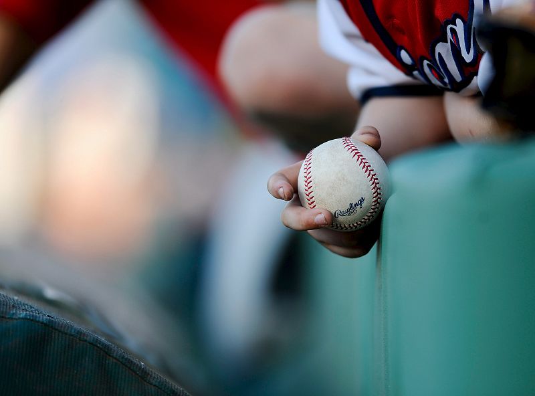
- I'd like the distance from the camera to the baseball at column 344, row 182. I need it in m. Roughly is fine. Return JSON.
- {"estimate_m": 0.72}
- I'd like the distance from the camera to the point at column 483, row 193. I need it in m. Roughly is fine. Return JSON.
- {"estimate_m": 0.59}
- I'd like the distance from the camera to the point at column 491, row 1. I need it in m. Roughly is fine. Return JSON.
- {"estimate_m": 0.70}
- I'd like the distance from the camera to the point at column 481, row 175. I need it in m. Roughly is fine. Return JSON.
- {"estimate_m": 0.60}
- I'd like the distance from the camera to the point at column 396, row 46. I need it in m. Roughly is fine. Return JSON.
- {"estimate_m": 0.81}
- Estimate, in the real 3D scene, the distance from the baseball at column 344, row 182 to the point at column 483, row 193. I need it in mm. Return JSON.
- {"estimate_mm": 147}
